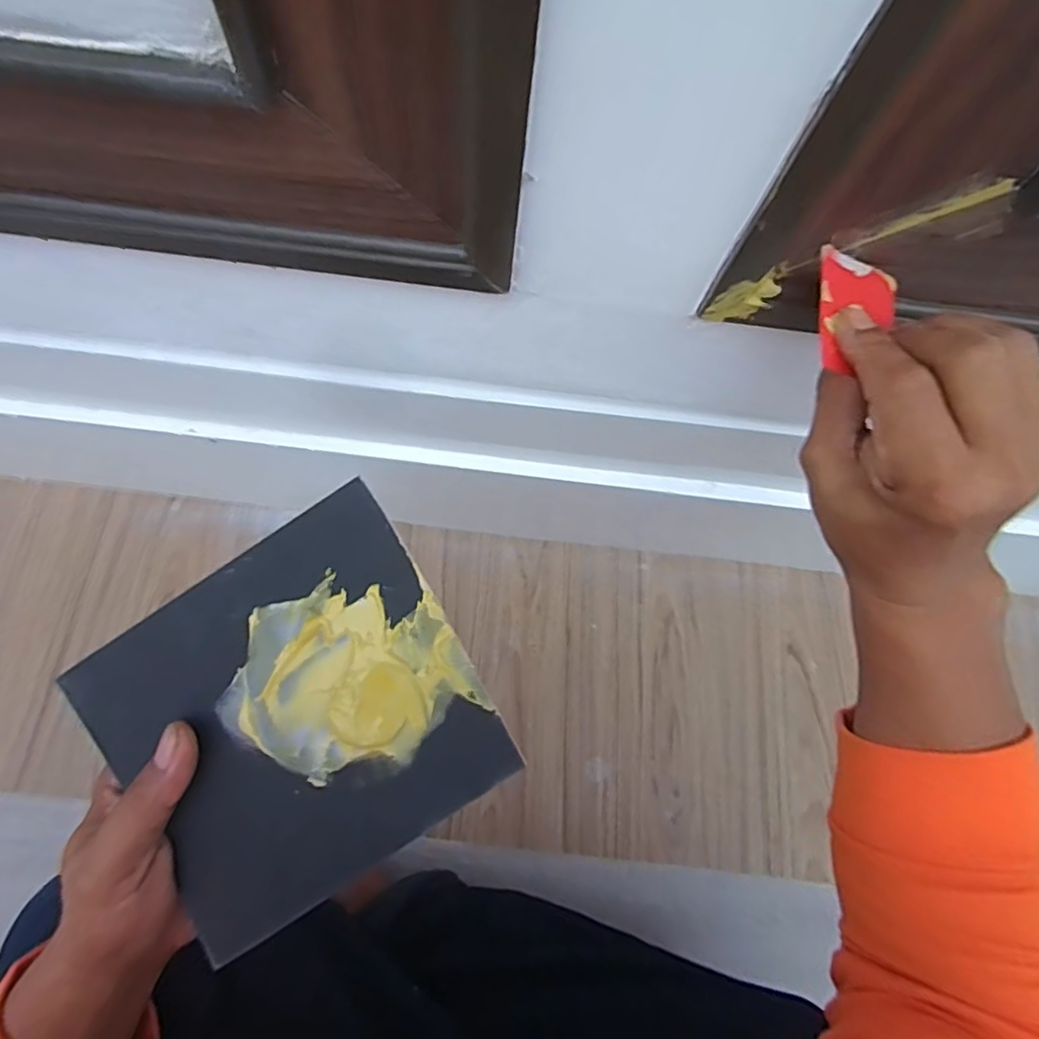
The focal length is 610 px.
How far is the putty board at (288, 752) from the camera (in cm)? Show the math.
Edge pixels: (118, 783), (424, 580)
True size ≈ 16.9 cm
Apparent size = √((424 − 118)² + (783 − 580)²) = 367 px
Distance = focal length × true size ÷ apparent size = 610 × 16.9 ÷ 367 = 28.1 cm
